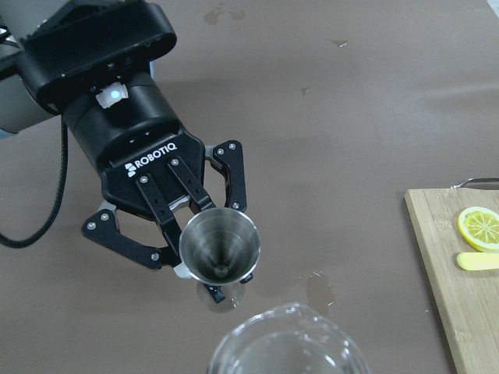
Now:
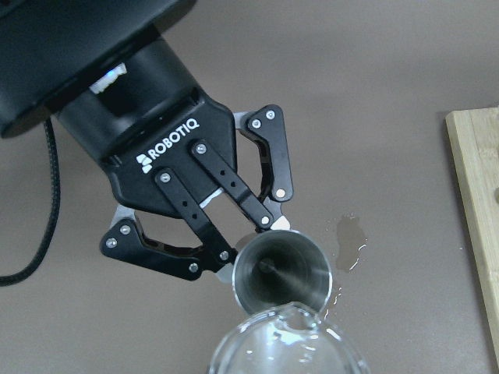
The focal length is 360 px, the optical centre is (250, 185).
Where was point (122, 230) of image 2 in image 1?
[102, 217]
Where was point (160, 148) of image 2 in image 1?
[144, 160]
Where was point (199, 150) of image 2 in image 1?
[173, 163]
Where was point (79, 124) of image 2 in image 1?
[87, 133]
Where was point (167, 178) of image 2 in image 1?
[145, 180]
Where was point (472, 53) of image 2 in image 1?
[424, 147]
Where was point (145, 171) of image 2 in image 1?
[129, 175]
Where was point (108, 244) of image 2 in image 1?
[89, 226]
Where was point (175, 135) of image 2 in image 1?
[157, 152]
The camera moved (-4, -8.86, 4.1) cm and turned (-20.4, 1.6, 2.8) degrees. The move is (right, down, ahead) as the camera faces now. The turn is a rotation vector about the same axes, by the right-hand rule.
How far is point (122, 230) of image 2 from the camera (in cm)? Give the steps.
Same point in image 1: (102, 217)
Lens distortion: small
Without the rotation = (102, 217) rotated by (20.4, -1.6, -2.8) degrees = (84, 94)
Shift in y = 94 − 230 = -136 px
Pixels from centre = 94 − 185 = -91 px
Depth = (focal length × move down − pixels from centre × move ahead) / shift = (360 × (-8.86) − (-91) × 4.1) / (-136) = (-3189.6 − (-373.1)) / (-136) = -2816.5 / (-136) = 20.7 cm
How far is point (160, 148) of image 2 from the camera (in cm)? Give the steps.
Same point in image 1: (144, 160)
Lens distortion: small
Without the rotation = (144, 160) rotated by (20.4, -1.6, -2.8) degrees = (118, 27)
Shift in y = 27 − 148 = -121 px
Pixels from centre = 27 − 185 = -158 px
Depth = (focal length × move down − pixels from centre × move ahead) / shift = (360 × (-8.86) − (-158) × 4.1) / (-121) = (-3189.6 − (-647.8)) / (-121) = -2541.8 / (-121) = 21.0 cm
